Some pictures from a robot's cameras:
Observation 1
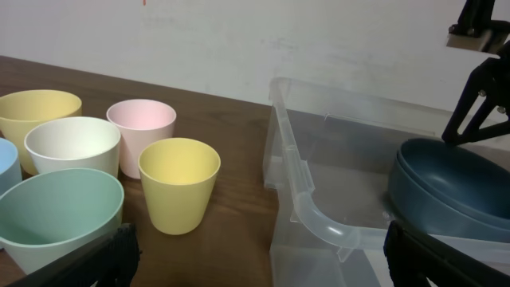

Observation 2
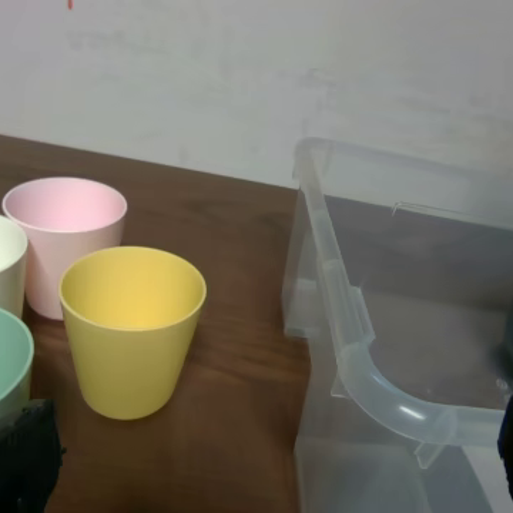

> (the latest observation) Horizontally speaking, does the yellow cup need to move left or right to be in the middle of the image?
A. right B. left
A.
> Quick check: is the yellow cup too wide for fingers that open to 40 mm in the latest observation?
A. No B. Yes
B.
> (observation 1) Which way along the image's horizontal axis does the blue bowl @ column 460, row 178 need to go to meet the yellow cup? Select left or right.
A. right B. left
B.
